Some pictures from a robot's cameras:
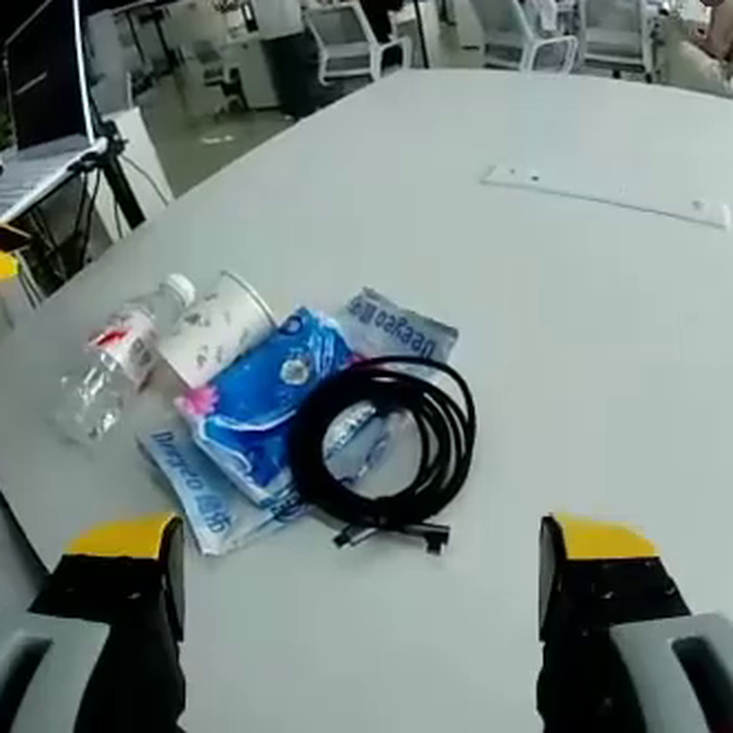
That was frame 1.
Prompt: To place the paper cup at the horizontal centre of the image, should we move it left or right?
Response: Right.

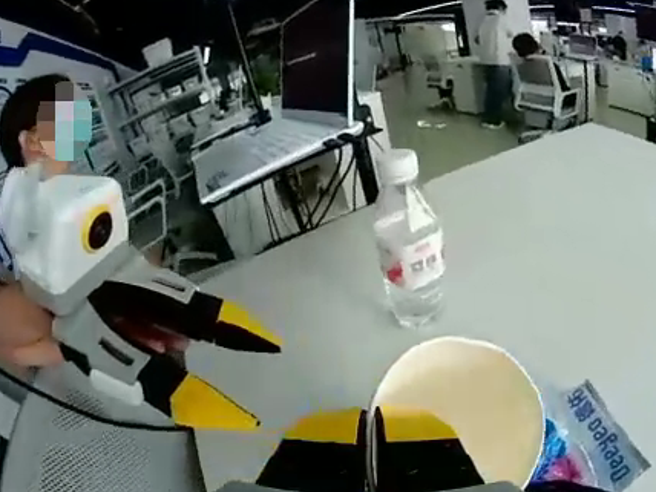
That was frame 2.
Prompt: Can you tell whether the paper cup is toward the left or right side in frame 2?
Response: Right.

